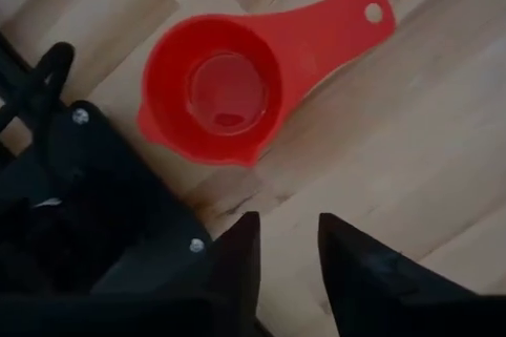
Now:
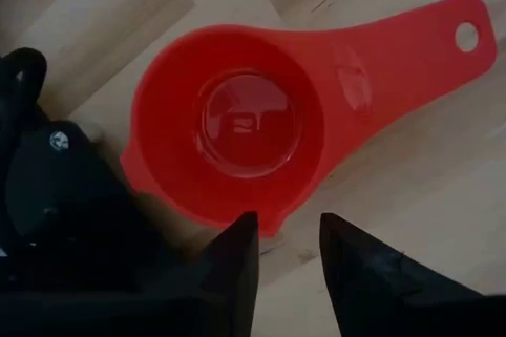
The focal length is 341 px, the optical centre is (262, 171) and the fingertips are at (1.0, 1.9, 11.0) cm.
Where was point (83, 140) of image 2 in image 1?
[99, 114]
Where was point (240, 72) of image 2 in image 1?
[218, 53]
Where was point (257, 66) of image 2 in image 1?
[231, 46]
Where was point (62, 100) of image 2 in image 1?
[77, 87]
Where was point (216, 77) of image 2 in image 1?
[201, 57]
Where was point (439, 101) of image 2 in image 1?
[363, 62]
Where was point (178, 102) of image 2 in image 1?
[174, 76]
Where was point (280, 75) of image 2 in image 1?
[247, 50]
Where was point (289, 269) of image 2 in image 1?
[269, 210]
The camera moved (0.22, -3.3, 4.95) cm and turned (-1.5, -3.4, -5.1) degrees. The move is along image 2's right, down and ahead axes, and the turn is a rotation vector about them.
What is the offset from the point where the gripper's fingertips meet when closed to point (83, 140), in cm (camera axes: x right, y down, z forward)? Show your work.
In image 1: (99, 114)
Lens distortion: small
Without the rotation = (99, 114) rotated by (1.5, 3.4, 5.1) degrees = (128, 93)
Disparity in y = 93 - 140 = -47 px
Pixels from centre = 93 - 171 = -78 px
Depth = (focal length * move down - pixels from centre * move ahead) / disparity = (341 * (-3.3) - (-78) * 4.95) / (-47) = (-1125.3 - (-386.1)) / (-47) = -739.2 / (-47) = 15.7 cm
Right of the camera = (x - centre x) * depth / focal length = (83 - 262) * 15.7 / 341 = -8.2 cm
Down from the camera = (y - centre y) * depth / focal length = (140 - 171) * 15.7 / 341 = -1.4 cm
Offset = (right, down, depth) - fingertips = (-8.2, -1.4, 15.7) - (1.0, 1.9, 11.0) = (-9.2, -3.3, 4.7) cm
Between the fingers? no
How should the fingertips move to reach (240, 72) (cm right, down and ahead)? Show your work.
In image 1: (218, 53)
Lens distortion: small
Without the rotation = (218, 53) rotated by (1.5, 3.4, 5.1) degrees = (249, 41)
Disparity in y = 41 - 72 = -31 px
Pixels from centre = 41 - 171 = -130 px
Depth = (focal length * move down - pixels from centre * move ahead) / disparity = (341 * (-3.3) - (-130) * 4.95) / (-31) = (-1125.3 - (-643.5)) / (-31) = -481.8 / (-31) = 15.5 cm
Right of the camera = (x - centre x) * depth / focal length = (240 - 262) * 15.5 / 341 = -1.0 cm
Down from the camera = (y - centre y) * depth / focal length = (72 - 171) * 15.5 / 341 = -4.5 cm
Offset = (right, down, depth) - fingertips = (-1.0, -4.5, 15.5) - (1.0, 1.9, 11.0) = (-2.0, -6.4, 4.5) cm
Between the fingers? no
